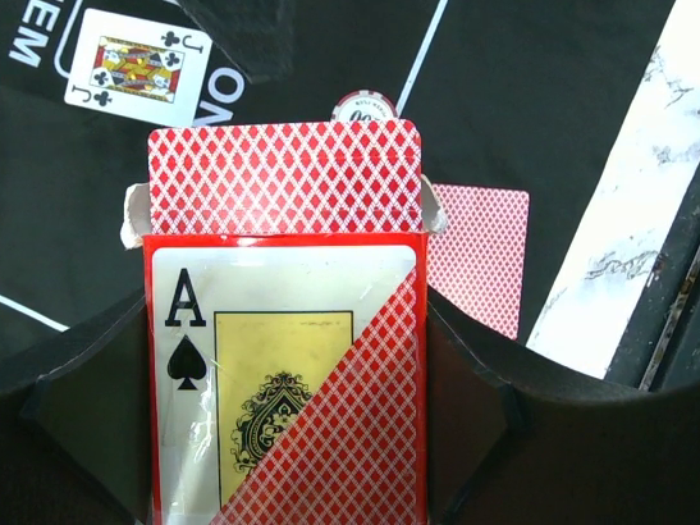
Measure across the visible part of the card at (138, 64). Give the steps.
Actual span ≈ 6.2 cm
Endpoints: (127, 116), (149, 21)
Span in pixels = √((149 − 127)² + (116 − 21)²) = 98 px
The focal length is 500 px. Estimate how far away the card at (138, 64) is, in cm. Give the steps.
Distance = focal length × actual span / span in pixels = 500 × 6.2 / 98 = 31.6 cm
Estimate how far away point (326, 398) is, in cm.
11.2
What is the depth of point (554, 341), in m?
0.291
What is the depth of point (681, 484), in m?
0.040
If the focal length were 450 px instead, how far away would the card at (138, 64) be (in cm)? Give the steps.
Distance = focal length × actual span / span in pixels = 450 × 6.2 / 98 = 28.5 cm
